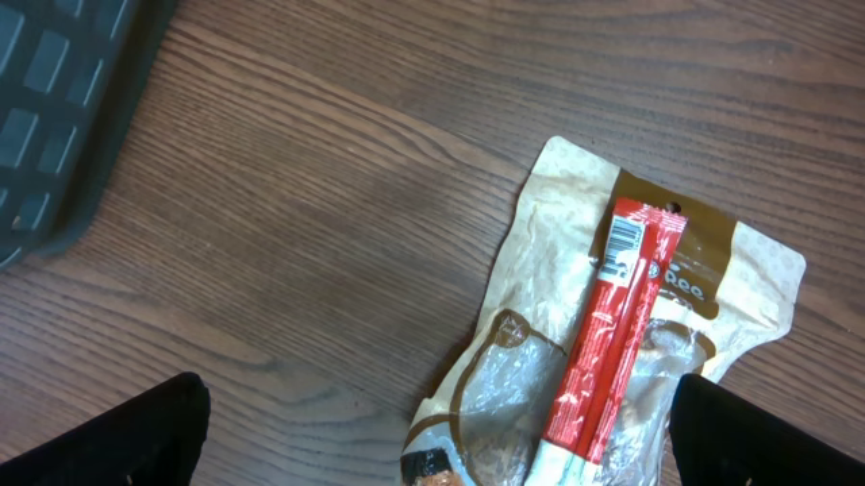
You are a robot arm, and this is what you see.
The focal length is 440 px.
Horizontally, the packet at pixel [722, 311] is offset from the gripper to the right.
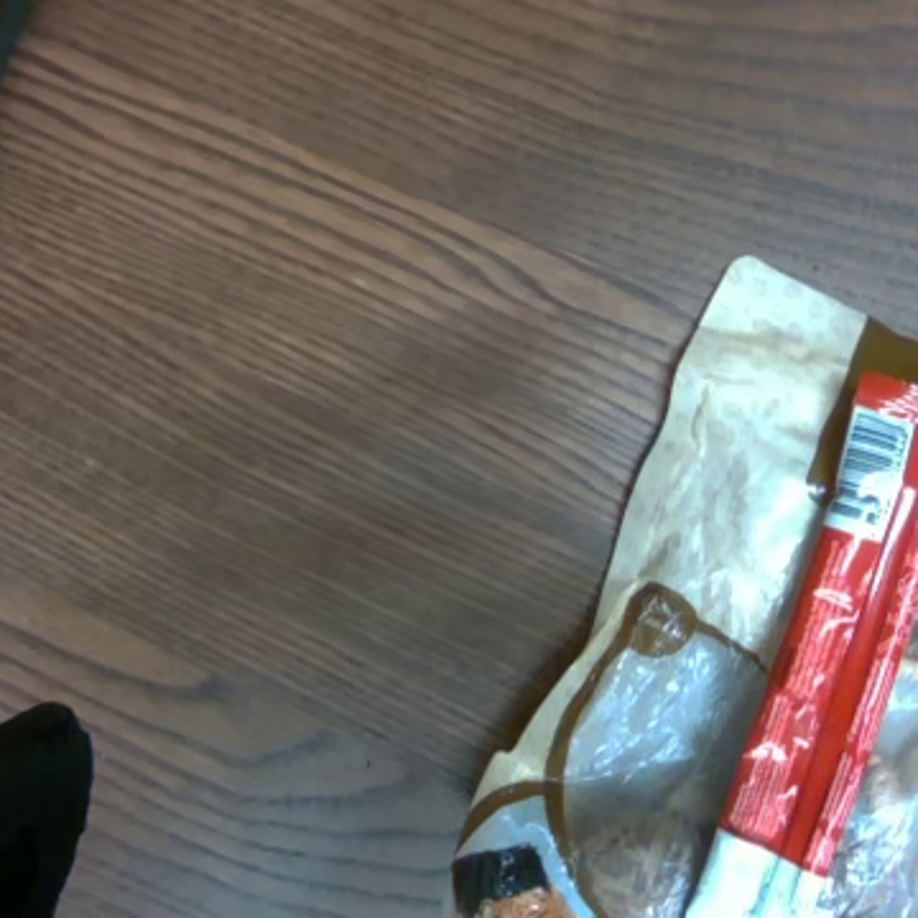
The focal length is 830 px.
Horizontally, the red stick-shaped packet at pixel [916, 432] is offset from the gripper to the right.
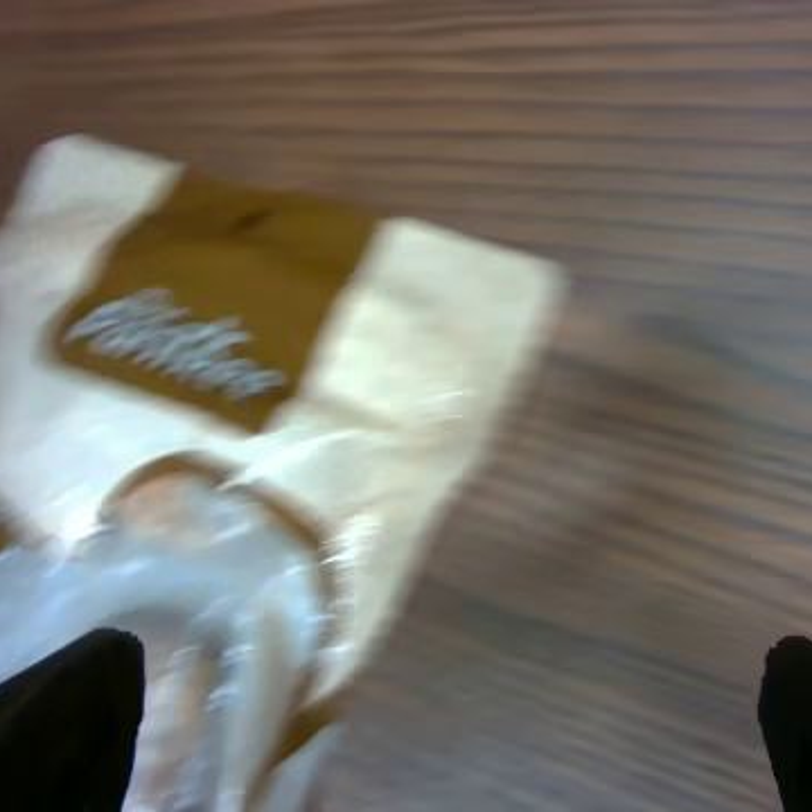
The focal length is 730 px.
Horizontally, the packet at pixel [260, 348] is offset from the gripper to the left.
